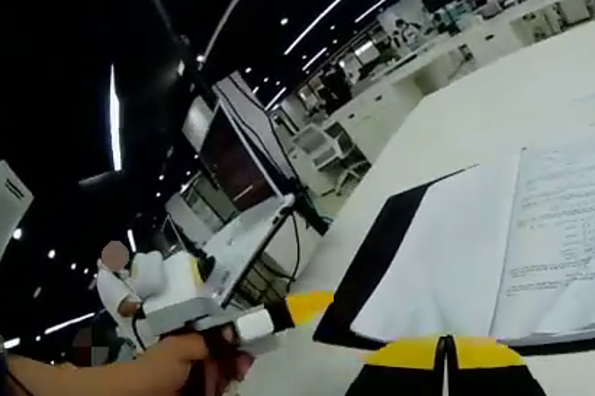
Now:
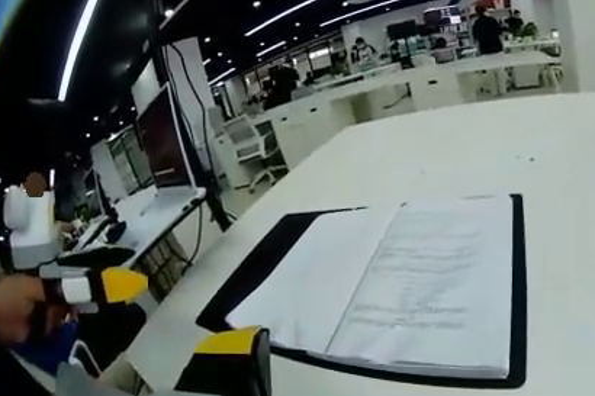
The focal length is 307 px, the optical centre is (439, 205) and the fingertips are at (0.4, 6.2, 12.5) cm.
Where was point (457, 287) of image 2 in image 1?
out of view
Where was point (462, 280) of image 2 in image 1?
out of view
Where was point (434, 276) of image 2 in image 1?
[594, 214]
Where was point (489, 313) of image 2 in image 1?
out of view
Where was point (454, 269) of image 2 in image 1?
out of view
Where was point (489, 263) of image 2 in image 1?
out of view
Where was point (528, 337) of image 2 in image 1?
out of view
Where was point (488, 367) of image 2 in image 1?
out of view
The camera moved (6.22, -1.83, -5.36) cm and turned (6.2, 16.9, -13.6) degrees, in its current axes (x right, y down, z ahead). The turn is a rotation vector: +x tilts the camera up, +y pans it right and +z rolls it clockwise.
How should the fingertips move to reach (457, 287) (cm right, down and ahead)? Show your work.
Same point in image 1: out of view, so can't triangulate
Depth ≈ 32.5 cm
Right of the camera ≈ 2.0 cm
Down from the camera ≈ 9.0 cm
From the fingertips = (right, down, depth) - fingertips = (2.0, 9.0, 32.5) - (0.4, 6.2, 12.5) = (1.6, 2.8, 20.0) cm
Is that point where the fingertips would close? no
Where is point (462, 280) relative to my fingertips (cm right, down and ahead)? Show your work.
Same point in image 1: out of view, so can't triangulate
Depth ≈ 33.3 cm
Right of the camera ≈ 2.6 cm
Down from the camera ≈ 8.3 cm
From the fingertips = (right, down, depth) - fingertips = (2.6, 8.3, 33.3) - (0.4, 6.2, 12.5) = (2.2, 2.1, 20.8) cm
Is that point where the fingertips would close? no
